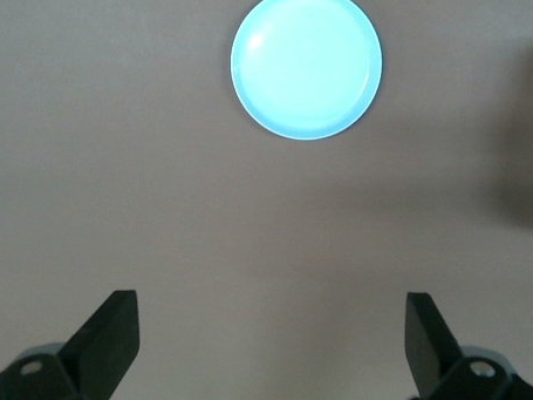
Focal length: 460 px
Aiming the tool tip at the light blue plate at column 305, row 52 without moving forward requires 0.016 m right and 0.143 m up.
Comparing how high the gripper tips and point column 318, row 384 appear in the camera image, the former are higher.
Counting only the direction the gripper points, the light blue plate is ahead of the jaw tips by 0.418 m.
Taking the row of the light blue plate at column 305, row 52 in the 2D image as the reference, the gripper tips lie below it.
